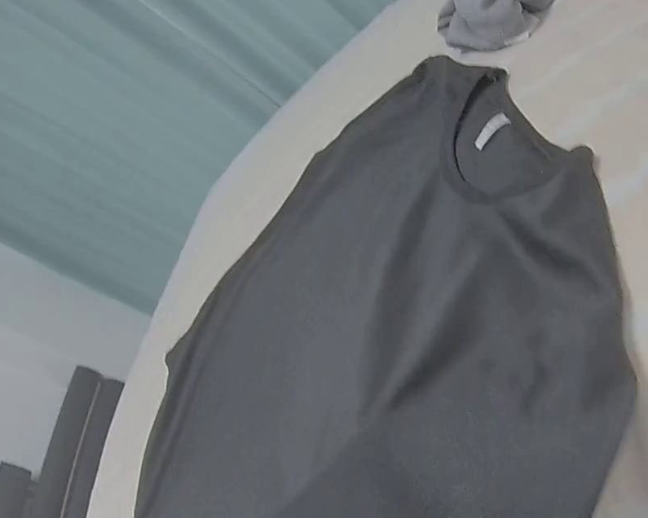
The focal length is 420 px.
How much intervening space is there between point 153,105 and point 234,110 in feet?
1.134

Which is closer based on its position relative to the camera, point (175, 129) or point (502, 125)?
point (502, 125)

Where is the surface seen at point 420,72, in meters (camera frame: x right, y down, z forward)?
(0.096, -0.212, 0.469)

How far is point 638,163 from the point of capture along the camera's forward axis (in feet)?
0.593

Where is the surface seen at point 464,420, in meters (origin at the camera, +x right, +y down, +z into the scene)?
(0.056, 0.066, 0.159)

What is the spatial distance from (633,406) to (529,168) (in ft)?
0.553

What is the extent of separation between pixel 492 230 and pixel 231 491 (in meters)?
0.267

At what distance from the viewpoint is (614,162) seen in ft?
0.636

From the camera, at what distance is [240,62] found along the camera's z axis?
1689mm

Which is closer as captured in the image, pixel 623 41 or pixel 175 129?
pixel 623 41

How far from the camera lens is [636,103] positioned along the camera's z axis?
0.681 ft

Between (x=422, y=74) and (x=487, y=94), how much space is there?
0.140 meters

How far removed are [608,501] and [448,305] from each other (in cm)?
12.1

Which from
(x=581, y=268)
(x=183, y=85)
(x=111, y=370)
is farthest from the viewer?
(x=111, y=370)

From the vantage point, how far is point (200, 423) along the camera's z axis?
1.460ft

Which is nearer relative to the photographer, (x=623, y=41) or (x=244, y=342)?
(x=623, y=41)

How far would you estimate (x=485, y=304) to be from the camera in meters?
0.192

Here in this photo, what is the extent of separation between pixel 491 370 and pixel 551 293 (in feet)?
0.143

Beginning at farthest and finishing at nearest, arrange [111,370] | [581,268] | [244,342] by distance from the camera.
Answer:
1. [111,370]
2. [244,342]
3. [581,268]

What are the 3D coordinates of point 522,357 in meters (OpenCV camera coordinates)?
(0.080, 0.038, 0.157)

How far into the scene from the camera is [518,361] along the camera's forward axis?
15.7 cm

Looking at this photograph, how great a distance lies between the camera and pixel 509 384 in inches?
6.02

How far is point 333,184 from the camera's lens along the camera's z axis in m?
0.490
